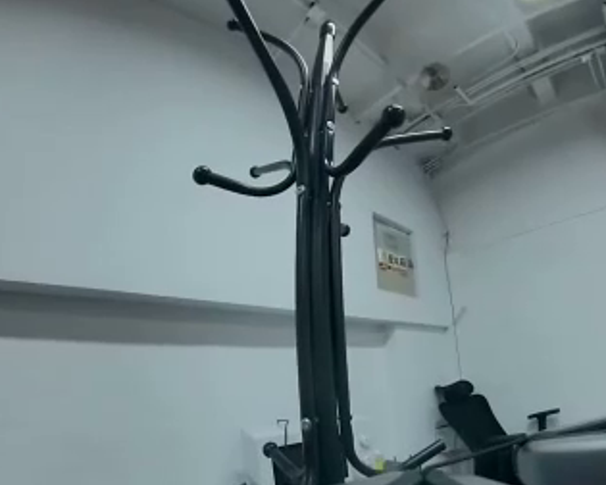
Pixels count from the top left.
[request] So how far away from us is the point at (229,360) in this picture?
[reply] The estimated depth of the point at (229,360) from the camera is 1.28 m.
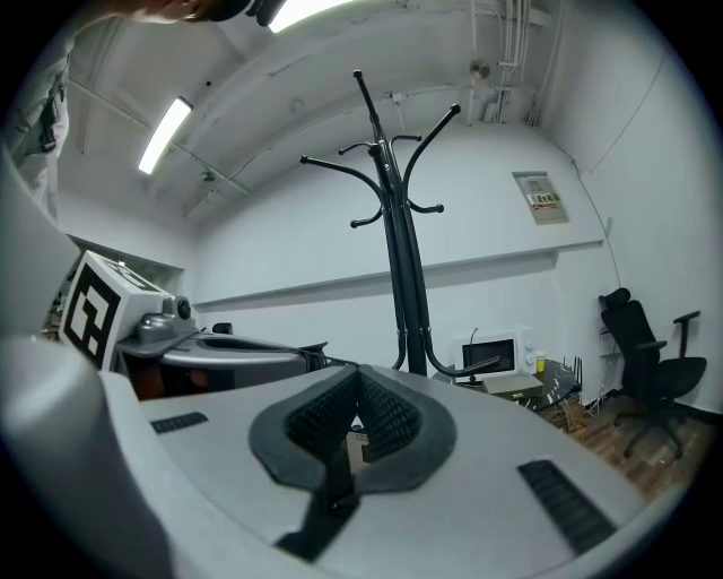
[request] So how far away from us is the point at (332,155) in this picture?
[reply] The estimated depth of the point at (332,155) from the camera is 1.74 m.
